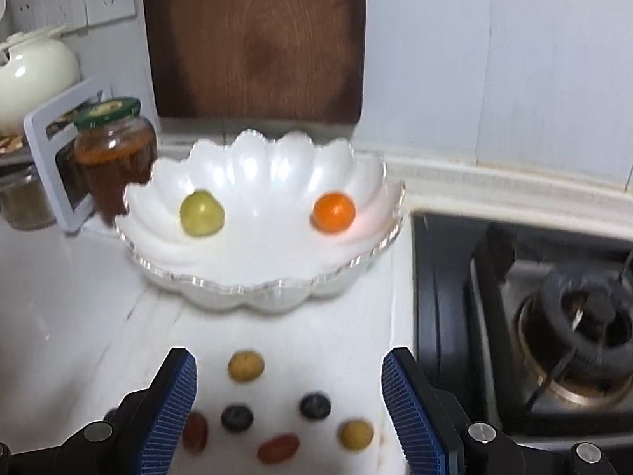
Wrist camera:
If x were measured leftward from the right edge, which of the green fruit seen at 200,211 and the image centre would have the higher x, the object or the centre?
The object
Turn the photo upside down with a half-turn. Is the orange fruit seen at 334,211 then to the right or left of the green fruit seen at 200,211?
Left
